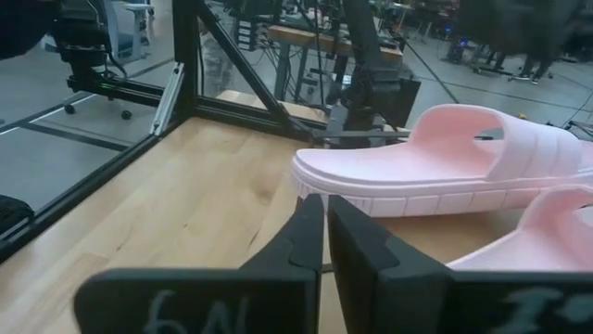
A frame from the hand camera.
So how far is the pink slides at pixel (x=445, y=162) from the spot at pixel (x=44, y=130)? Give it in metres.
2.438m
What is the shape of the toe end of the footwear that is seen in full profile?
The toe end is rounded.
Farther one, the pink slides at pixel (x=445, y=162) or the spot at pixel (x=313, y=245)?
the pink slides at pixel (x=445, y=162)
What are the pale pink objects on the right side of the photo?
Slide sandals
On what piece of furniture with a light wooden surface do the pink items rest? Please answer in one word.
Table
